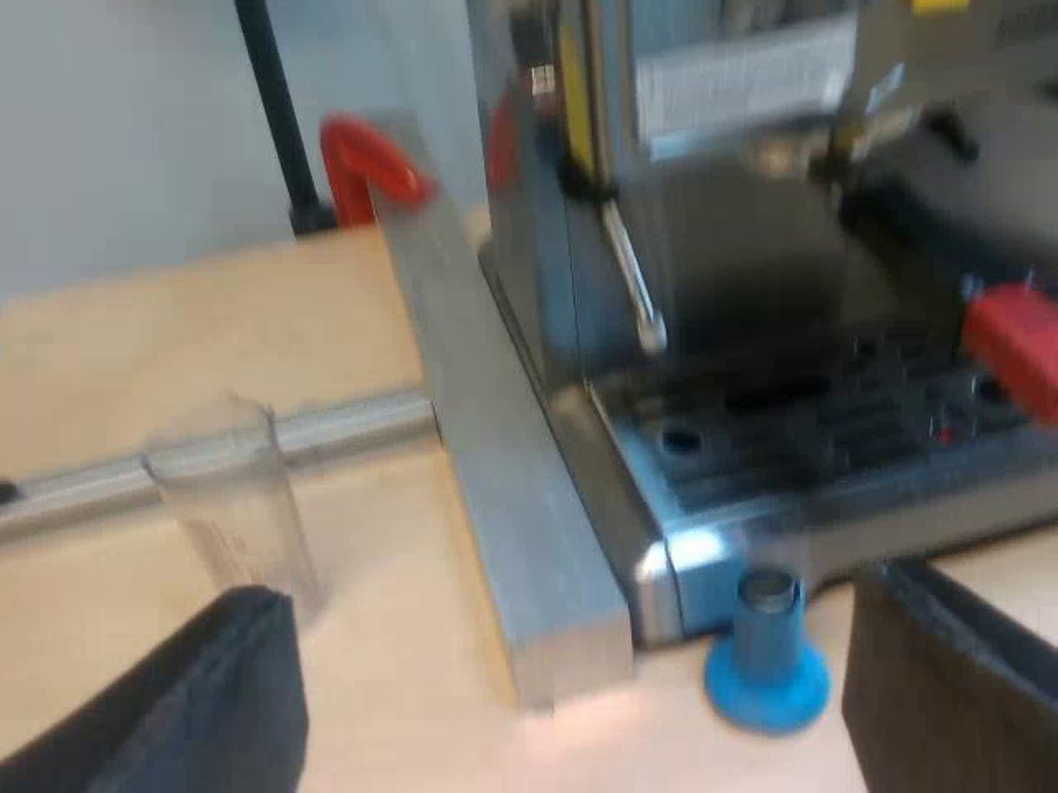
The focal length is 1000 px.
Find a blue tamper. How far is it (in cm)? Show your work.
Position in the image: (766, 653)
Edge pixels: (708, 650), (820, 650)
Apparent span = 820 - 708 = 112 px
True span ≈ 4.6 cm
Distance = focal length × true span / apparent span = 1000 × 4.6 / 112 = 41.1 cm
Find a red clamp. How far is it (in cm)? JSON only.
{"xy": [372, 166], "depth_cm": 70.4}
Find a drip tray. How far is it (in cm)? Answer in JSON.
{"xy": [810, 430], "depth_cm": 45.5}
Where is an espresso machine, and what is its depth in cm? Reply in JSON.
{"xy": [728, 298], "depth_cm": 48.9}
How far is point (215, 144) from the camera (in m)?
1.126
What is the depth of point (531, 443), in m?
0.477
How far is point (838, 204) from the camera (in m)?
0.358
